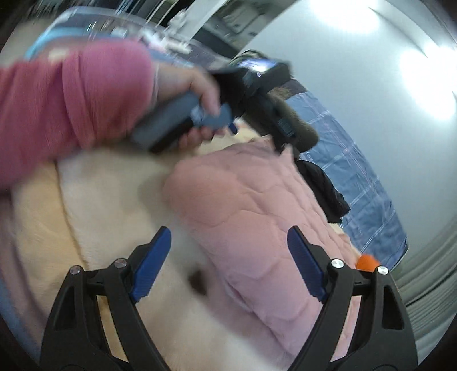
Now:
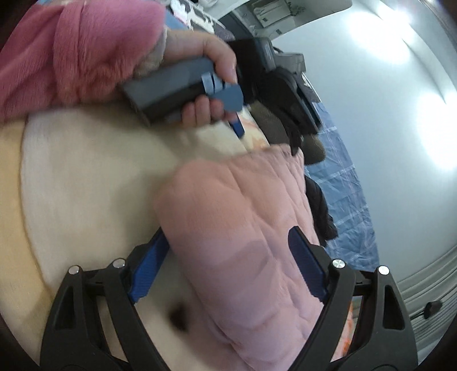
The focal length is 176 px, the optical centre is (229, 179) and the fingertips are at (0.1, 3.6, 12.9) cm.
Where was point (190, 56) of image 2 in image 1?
[179, 94]
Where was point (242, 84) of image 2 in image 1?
[228, 99]
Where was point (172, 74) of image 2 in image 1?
[166, 114]
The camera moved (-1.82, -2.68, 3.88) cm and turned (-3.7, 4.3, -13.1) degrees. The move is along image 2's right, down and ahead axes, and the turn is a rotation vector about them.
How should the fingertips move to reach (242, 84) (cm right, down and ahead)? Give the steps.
Match in image 1: (228, 99)
Lens distortion: too large to triangulate
Depth by eye ≈ 18.5 cm
Right of the camera ≈ 1.5 cm
Down from the camera ≈ -11.3 cm
From the fingertips = (right, down, depth) - fingertips = (1.5, -11.3, 18.5) - (0.1, 3.6, 12.9) = (1.4, -14.9, 5.6) cm
Between the fingers? no
